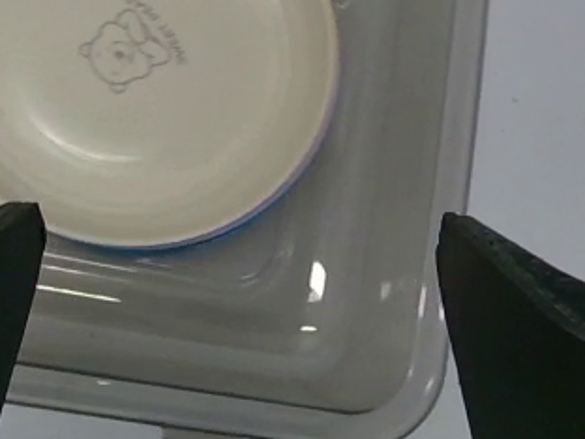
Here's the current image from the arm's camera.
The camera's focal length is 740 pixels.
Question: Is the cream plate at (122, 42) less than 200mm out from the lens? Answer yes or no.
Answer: no

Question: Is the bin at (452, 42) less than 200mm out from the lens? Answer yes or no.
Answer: no

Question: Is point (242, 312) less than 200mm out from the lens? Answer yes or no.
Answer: no

